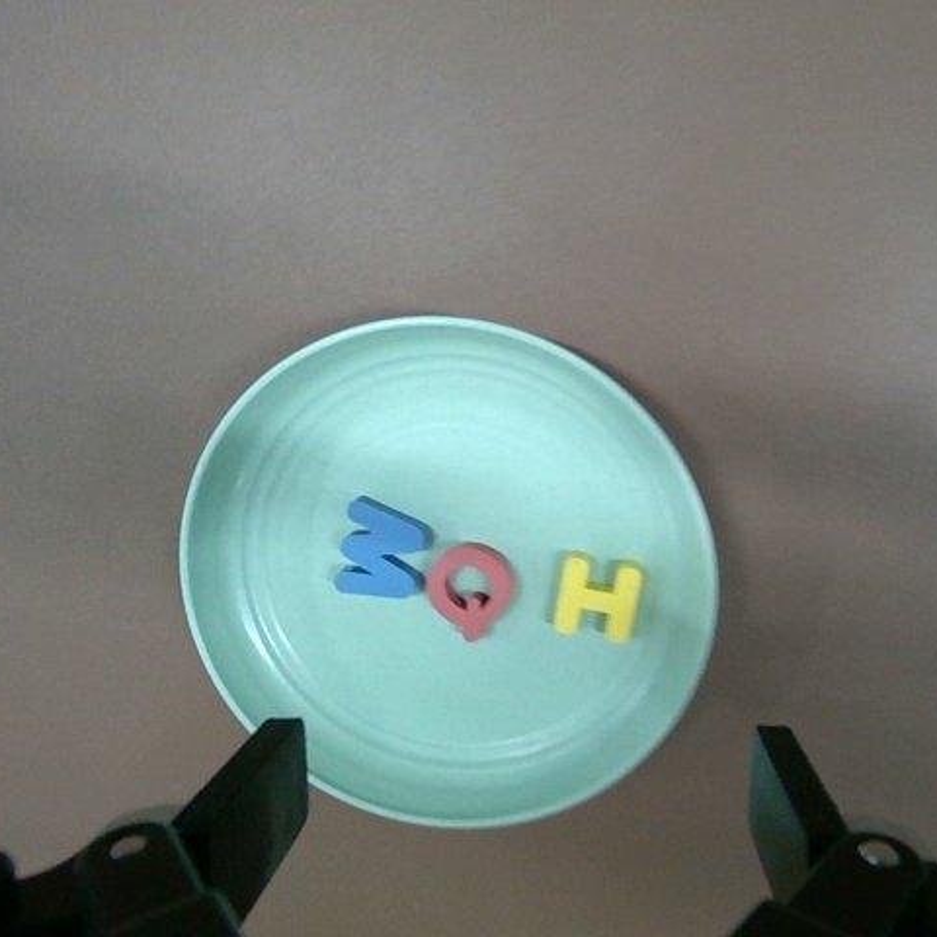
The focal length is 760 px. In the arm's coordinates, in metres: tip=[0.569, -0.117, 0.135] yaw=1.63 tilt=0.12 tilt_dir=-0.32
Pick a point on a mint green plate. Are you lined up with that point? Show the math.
Mint green plate: at (469, 424)
Where the gripper would land: (565, 571)
Error right in the image ~ -0.036 m
Error up in the image ~ 0.057 m
Image right, in the arm's axes = (cos(yaw), sin(yaw)) = (cos(1.63), sin(1.63)) = (-0.059, 0.998)
Image up, in the arm's axes = (-sin(yaw), cos(yaw)) = (-0.998, -0.059)
Move = error right * image right + error up * image up = -0.036 * (-0.059, 0.998) + 0.057 * (-0.998, -0.059) = (-0.055, -0.039) m
Goal = tip + move = (0.569, -0.117) + (-0.055, -0.039) = (0.514, -0.156) m
Length of the move = sqrt((-0.055)**2 + (-0.039)**2) = 0.067 m
Lined up (within 0.02 m)? 0.067 >= 0.02, so no
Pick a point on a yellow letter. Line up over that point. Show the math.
Yellow letter: at (617, 600)
Where the gripper would land: (565, 571)
Error right in the image ~ 0.020 m
Error up in the image ~ -0.011 m
Image right, in the arm's axes = (cos(yaw), sin(yaw)) = (cos(1.63), sin(1.63)) = (-0.059, 0.998)
Image up, in the arm's axes = (-sin(yaw), cos(yaw)) = (-0.998, -0.059)
Move = error right * image right + error up * image up = 0.020 * (-0.059, 0.998) + (-0.011) * (-0.998, -0.059) = (0.010, 0.021) m
Goal = tip + move = (0.569, -0.117) + (0.010, 0.021) = (0.579, -0.096) m
Length of the move = sqrt(0.010**2 + 0.021**2) = 0.023 m
Lined up before the move (within 0.02 m)? 0.023 >= 0.02, so no
